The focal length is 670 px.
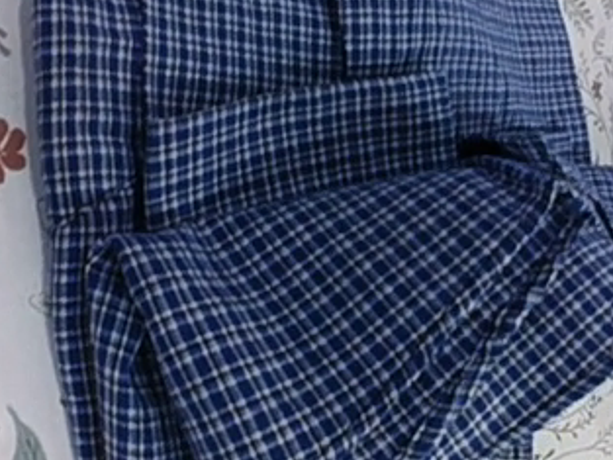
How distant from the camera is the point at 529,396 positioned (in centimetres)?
19.0

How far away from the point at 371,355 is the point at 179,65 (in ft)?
0.327

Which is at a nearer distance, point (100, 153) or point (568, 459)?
point (100, 153)

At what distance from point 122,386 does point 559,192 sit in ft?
0.423

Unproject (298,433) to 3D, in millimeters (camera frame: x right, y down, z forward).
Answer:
(-2, 49, 155)

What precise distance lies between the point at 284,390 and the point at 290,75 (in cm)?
10.7

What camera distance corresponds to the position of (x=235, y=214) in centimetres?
19.1

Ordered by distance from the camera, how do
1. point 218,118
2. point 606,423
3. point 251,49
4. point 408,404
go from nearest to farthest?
point 408,404 → point 218,118 → point 251,49 → point 606,423

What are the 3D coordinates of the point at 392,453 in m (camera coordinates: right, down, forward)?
(0.021, 0.057, 0.162)

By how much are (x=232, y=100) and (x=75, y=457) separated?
4.62 inches

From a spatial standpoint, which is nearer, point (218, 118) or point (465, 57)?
point (218, 118)

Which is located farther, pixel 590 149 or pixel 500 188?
pixel 590 149

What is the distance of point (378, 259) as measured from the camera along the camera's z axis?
17.6 centimetres

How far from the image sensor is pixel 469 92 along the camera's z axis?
264mm

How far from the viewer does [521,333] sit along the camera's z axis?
184 millimetres

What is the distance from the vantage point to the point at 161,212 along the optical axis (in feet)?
0.602

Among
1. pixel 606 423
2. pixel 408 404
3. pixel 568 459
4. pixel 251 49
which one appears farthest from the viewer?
pixel 606 423

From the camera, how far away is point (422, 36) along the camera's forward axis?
23.2 centimetres

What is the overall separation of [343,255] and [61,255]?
76 mm

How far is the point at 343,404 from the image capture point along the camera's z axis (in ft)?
0.527

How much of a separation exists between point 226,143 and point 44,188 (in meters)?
0.055

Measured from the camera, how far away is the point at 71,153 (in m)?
0.169

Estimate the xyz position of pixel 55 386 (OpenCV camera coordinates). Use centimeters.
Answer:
(-7.2, 4.5, 18.0)
